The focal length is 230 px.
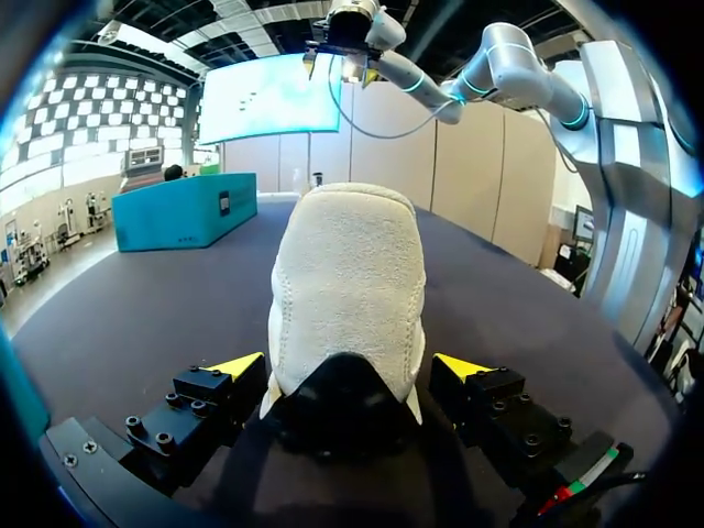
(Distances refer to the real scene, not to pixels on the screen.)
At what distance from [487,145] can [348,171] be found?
1507 mm

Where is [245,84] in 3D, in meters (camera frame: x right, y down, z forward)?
(-0.734, -1.301, 1.120)

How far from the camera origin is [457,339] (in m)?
0.18

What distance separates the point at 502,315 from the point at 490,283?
8.7 centimetres

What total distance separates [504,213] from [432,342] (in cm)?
266.2

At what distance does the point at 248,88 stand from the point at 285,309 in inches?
71.05

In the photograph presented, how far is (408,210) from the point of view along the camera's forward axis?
68 mm

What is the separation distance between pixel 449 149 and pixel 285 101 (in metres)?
1.57

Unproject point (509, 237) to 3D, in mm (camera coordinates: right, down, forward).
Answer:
(1875, -380, 2256)

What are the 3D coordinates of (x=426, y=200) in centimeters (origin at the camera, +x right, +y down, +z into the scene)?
(75.0, -67.9, 215.0)

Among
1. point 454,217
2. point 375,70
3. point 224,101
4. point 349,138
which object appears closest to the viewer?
point 375,70

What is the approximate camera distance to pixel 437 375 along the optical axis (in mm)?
97

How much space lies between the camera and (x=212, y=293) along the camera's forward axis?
240mm

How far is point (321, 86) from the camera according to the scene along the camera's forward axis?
120.3 centimetres

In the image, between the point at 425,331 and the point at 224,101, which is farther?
the point at 224,101

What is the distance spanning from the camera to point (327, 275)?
0.212 feet

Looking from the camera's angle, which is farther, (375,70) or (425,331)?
(375,70)

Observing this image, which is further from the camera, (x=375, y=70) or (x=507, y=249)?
(x=507, y=249)

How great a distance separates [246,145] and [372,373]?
2654 millimetres

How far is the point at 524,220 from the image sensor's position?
2149 mm

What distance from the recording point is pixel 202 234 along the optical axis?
1.244 ft

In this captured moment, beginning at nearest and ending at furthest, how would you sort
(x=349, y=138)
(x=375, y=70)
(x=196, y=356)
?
(x=196, y=356)
(x=375, y=70)
(x=349, y=138)

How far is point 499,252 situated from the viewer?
439mm
